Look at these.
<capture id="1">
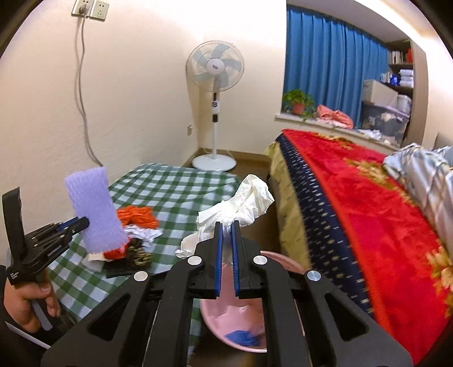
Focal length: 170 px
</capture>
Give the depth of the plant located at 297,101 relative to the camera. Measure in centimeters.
Around 153.1 cm.
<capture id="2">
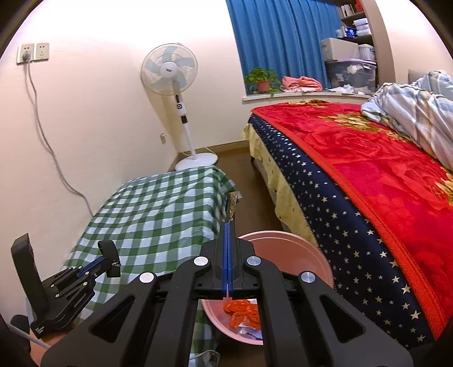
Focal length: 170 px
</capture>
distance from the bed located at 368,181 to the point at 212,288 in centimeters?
Around 30.2 cm.
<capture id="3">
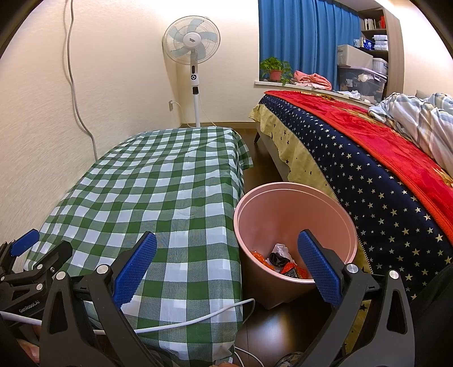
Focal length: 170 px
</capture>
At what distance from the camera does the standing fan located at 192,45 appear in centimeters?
Around 93.2 cm.
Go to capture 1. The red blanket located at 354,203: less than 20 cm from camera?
No.
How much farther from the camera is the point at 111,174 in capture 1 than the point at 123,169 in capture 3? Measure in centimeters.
14.4 cm.
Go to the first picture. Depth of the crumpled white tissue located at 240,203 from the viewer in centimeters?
Around 14.6 cm.
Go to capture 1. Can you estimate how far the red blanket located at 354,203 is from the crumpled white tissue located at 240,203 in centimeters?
Around 35.8 cm.
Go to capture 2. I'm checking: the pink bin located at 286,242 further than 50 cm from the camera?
No.
